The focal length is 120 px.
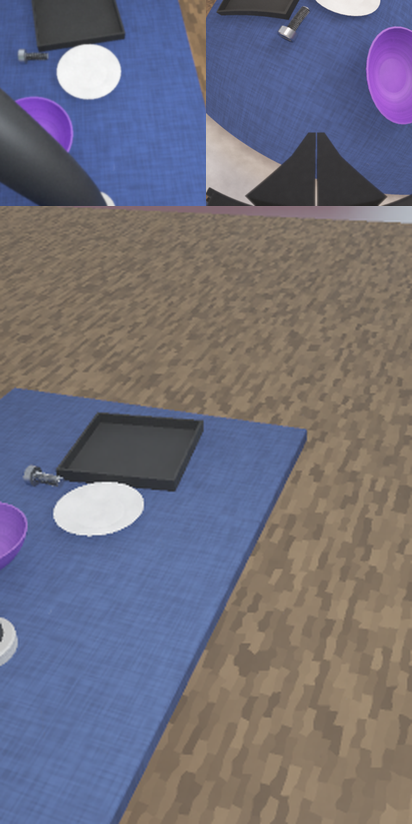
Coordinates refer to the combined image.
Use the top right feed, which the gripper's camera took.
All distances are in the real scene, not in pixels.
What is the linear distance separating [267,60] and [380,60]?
22.4cm

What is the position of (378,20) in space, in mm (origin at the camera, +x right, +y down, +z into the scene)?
(144, -178, 181)

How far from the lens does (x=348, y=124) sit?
22.6 cm

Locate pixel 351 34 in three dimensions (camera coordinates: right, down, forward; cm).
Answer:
(8.0, -13.4, 19.5)

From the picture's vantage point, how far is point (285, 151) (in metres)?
0.25

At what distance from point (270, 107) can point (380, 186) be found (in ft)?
1.25

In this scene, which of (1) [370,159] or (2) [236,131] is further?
(2) [236,131]

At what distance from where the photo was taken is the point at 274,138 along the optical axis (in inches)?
9.74

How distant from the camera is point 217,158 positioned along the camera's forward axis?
0.24m

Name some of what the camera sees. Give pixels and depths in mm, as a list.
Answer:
- bolt (293,25): 177 mm
- bowl (400,75): 193 mm

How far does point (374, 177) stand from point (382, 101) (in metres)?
0.22

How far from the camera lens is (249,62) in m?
0.22

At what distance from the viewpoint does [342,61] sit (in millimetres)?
206

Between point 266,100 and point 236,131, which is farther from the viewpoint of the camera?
point 236,131

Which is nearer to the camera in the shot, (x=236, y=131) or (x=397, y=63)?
(x=397, y=63)

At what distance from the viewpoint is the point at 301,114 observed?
0.760 ft

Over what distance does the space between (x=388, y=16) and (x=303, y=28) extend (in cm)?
19.7

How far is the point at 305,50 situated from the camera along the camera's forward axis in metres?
0.21
